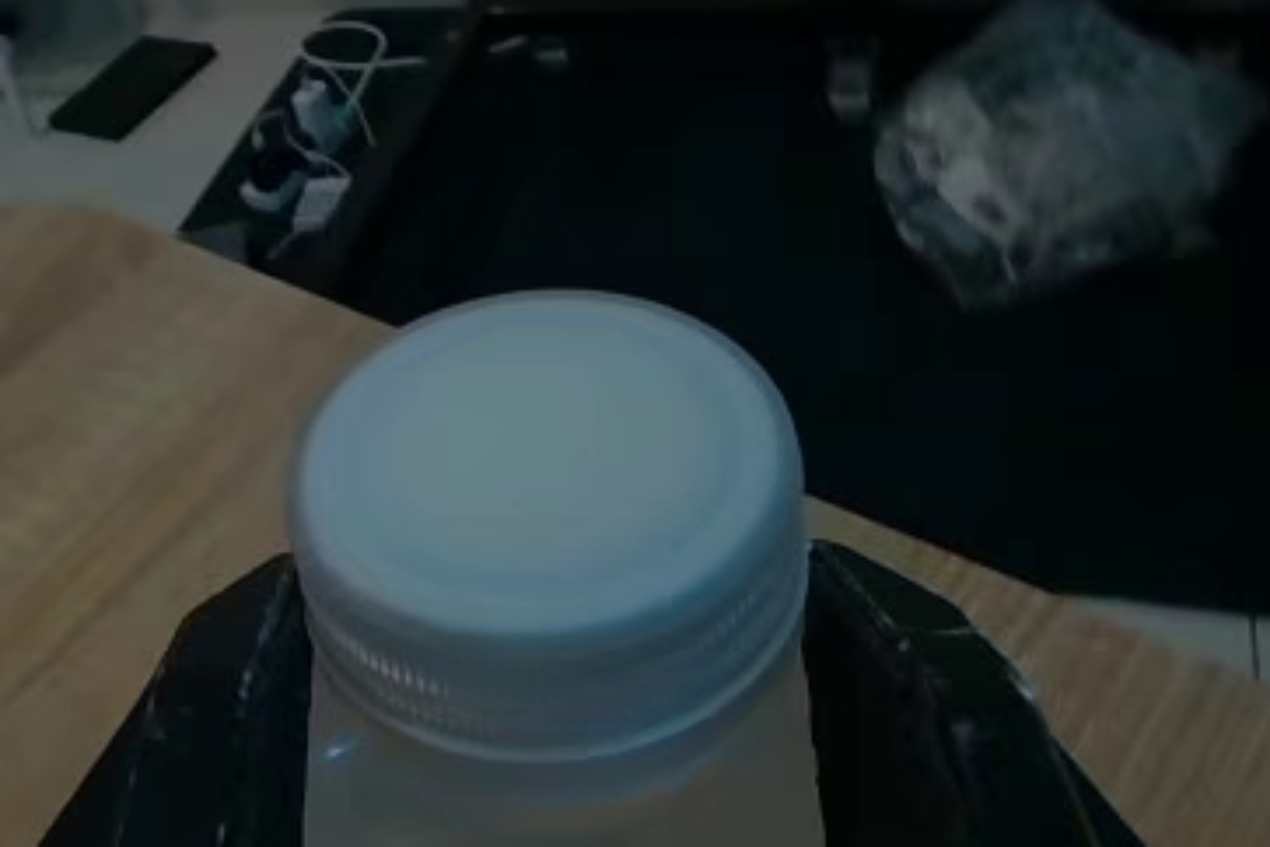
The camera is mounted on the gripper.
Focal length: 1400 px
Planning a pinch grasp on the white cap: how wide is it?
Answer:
1.3 inches
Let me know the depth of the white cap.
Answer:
3.7 inches
